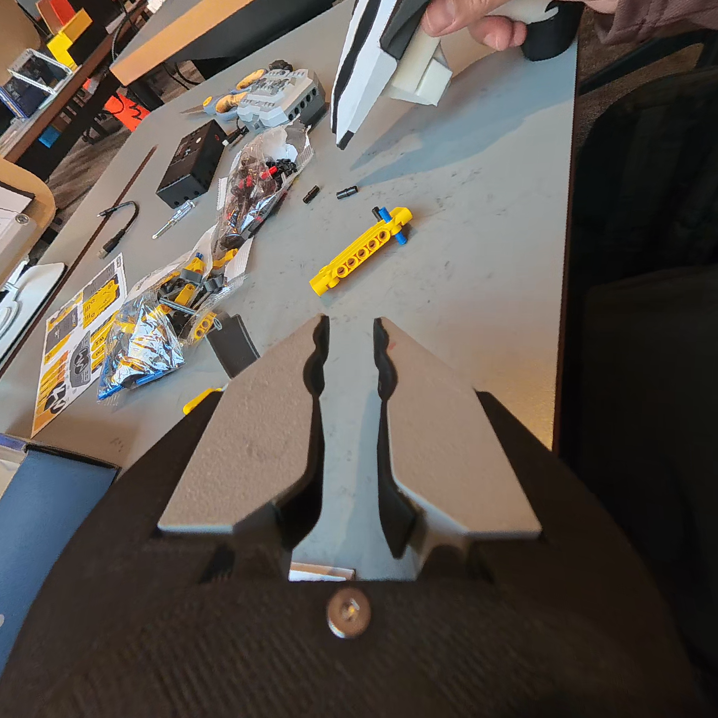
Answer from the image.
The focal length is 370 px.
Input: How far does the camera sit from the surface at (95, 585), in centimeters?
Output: 5.6 centimeters
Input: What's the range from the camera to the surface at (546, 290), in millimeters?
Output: 169 millimeters
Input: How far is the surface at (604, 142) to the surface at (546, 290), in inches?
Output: 22.7 inches
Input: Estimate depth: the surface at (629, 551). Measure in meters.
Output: 0.062 meters
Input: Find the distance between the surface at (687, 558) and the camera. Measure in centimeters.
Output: 19.7 centimeters
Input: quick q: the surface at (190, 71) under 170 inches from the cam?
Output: yes
